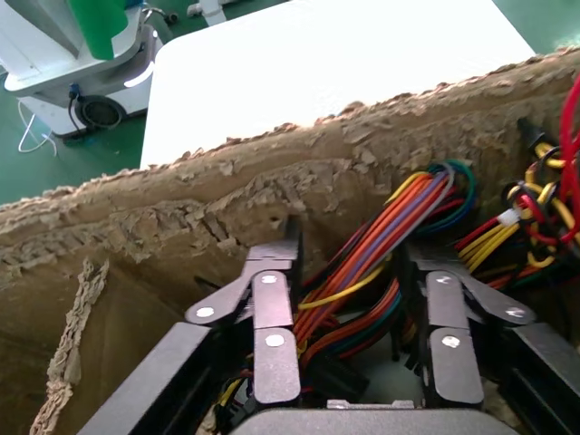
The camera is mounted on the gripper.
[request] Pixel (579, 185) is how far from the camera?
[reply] approx. 4.1 in
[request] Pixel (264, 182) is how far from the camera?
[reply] approx. 6.1 in
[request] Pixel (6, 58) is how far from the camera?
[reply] approx. 65.3 in
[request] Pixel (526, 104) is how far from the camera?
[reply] approx. 5.3 in
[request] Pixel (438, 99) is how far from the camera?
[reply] approx. 5.4 in
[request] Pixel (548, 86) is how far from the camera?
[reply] approx. 5.2 in
